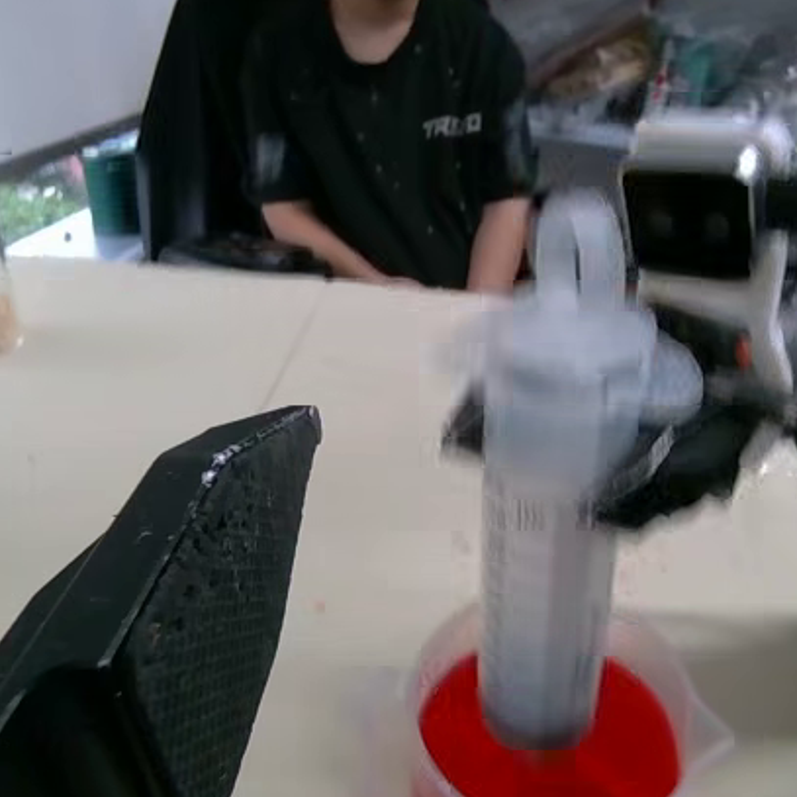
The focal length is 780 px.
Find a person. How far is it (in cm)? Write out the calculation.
Location: (386, 81)
Endpoints: (241, 98), (519, 98)
Apparent span = 519 − 241 = 278 px
Real span ≈ 38.9 cm
Depth = focal length × real span ÷ apparent span = 780 × 38.9 ÷ 278 = 109.1 cm
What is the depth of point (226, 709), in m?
0.072
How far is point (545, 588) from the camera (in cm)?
20.1
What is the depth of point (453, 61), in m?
1.055
